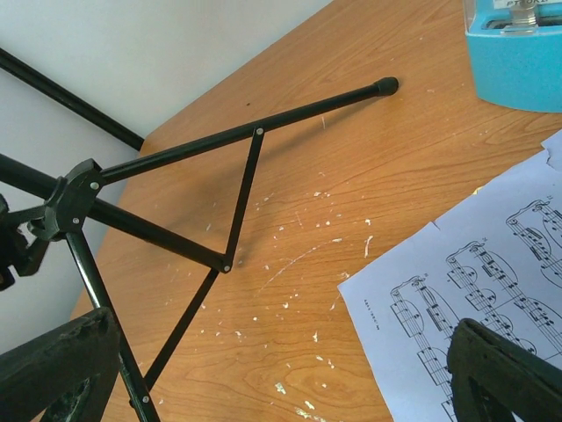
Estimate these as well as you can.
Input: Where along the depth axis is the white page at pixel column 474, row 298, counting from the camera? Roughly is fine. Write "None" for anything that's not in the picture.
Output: 222 millimeters
